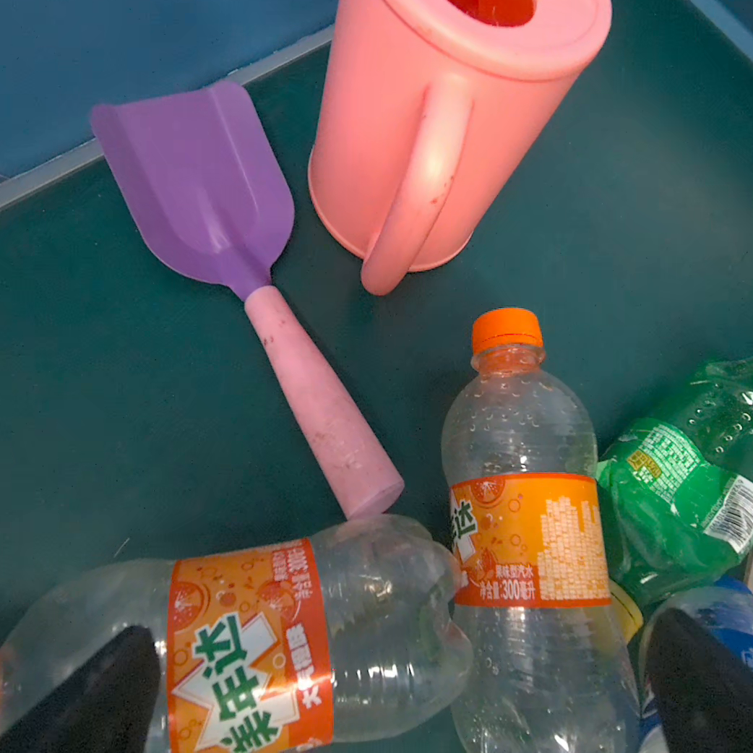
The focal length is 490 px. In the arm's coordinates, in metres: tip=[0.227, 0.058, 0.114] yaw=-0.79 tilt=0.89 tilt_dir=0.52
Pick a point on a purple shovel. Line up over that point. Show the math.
Purple shovel: at (207, 187)
Spot straight below the gripper: (339, 628)
Error right in the picture ~ -0.058 m
Error up in the picture ~ 0.170 m
Picture right, in the arm's axes = (cos(yaw), sin(yaw)) = (cos(-0.79), sin(-0.79)) = (0.704, -0.710)
Picture up, in the arm's axes = (-sin(yaw), cos(yaw)) = (0.710, 0.704)
Move = error right * picture right + error up * picture up = -0.058 * (0.704, -0.710) + 0.170 * (0.710, 0.704) = (0.080, 0.161) m
New position = tip + move = (0.227, 0.058) + (0.080, 0.161) = (0.307, 0.219) m
Length of the move = sqrt(0.080**2 + 0.161**2) = 0.180 m
Already lined up (within 0.02 m)? 0.180 >= 0.02, so no
